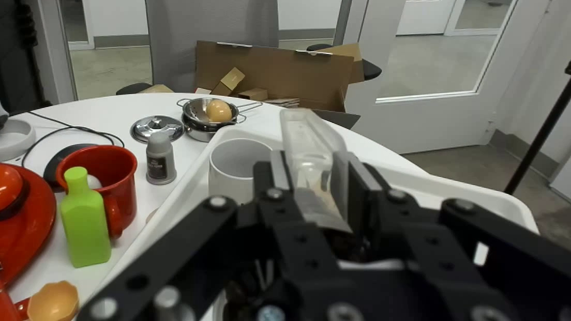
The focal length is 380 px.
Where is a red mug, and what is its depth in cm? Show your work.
Position in the image: (107, 161)
Opposite edges: (78, 150), (136, 210)
Span in the image = √((136 − 78)² + (210 − 150)²) = 83 px
True span ≈ 10.6 cm
Distance = focal length × true span / span in the image = 380 × 10.6 / 83 = 48.5 cm
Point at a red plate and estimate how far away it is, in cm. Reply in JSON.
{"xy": [18, 234], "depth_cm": 46.8}
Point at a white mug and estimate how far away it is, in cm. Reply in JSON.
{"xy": [236, 153], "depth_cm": 49.3}
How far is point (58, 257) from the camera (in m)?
0.448
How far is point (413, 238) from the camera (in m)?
0.097
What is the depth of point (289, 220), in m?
0.110
